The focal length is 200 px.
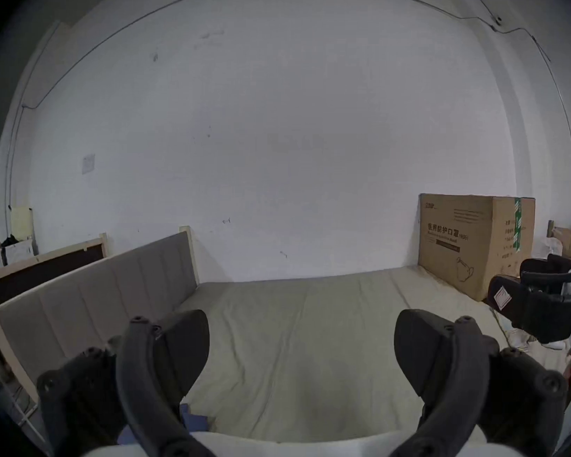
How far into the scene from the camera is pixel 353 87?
3.328 feet

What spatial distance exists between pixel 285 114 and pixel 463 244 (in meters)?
1.230

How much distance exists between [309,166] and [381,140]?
49.7 cm

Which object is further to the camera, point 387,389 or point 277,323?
point 277,323

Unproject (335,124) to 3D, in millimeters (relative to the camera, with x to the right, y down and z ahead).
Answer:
(295, -626, 1065)

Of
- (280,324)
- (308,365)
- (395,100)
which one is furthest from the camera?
(395,100)

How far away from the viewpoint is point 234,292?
106.4 centimetres

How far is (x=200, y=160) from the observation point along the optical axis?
1124 mm

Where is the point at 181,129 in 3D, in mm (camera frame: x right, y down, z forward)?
(-700, -642, 1094)

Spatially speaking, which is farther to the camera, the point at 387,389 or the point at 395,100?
the point at 395,100

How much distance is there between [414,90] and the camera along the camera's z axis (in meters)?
0.969

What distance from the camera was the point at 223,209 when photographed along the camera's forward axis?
3.822 ft

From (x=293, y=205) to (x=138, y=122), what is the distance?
1324mm

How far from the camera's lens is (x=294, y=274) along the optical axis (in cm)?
120.9

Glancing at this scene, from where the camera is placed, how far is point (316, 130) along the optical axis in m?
1.076

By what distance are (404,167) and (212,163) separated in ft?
3.980

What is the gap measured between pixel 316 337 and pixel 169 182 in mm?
1223

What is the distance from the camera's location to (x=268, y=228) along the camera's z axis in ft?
3.849

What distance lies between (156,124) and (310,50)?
1179 millimetres

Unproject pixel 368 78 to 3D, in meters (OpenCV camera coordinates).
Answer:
(0.535, -1.001, 0.994)

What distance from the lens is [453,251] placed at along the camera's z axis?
0.803 m

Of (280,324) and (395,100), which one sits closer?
(280,324)

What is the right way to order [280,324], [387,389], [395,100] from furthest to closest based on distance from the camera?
[395,100], [280,324], [387,389]
